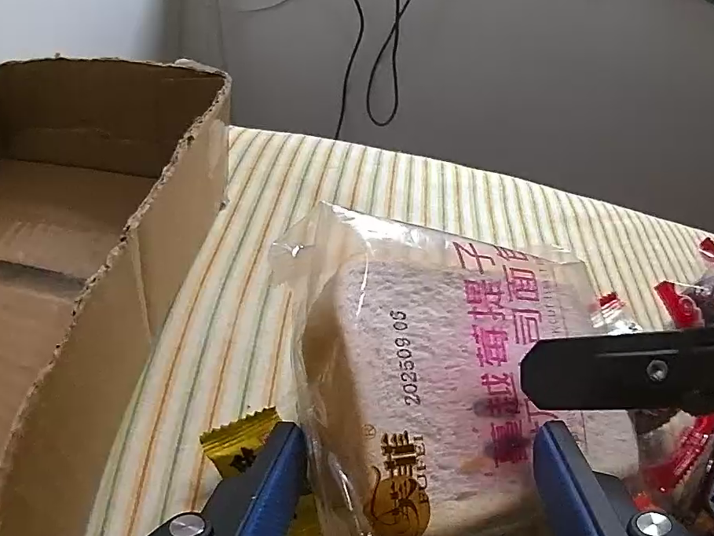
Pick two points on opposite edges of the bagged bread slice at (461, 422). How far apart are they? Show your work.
Actual size ≈ 7.1 cm
Endpoints: (416, 261), (493, 533)
Apparent size = √((493 - 416)² + (533 - 261)²) = 283 px
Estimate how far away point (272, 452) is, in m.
0.10
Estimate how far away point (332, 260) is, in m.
0.12
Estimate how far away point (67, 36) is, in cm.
27.5
